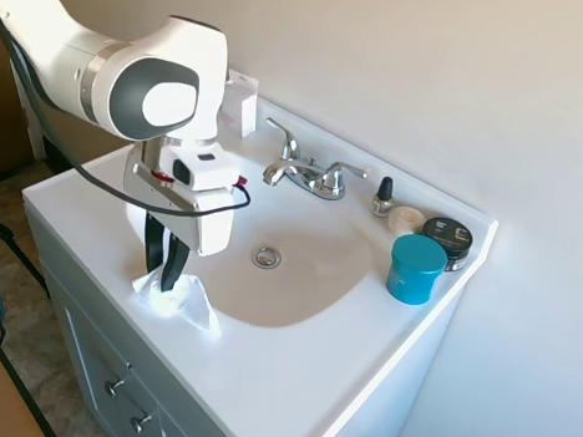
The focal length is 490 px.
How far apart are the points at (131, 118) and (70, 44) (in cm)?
11.9
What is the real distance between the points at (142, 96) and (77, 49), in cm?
10.0
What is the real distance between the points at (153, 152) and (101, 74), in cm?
13.0
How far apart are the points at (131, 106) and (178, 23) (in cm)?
11.9
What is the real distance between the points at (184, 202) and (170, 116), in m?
0.125
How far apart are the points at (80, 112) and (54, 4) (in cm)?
11.2
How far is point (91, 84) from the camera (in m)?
0.472
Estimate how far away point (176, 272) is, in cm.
63.2
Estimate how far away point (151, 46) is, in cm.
49.1
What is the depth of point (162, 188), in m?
0.614
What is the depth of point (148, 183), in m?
0.635
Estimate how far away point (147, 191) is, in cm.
63.9
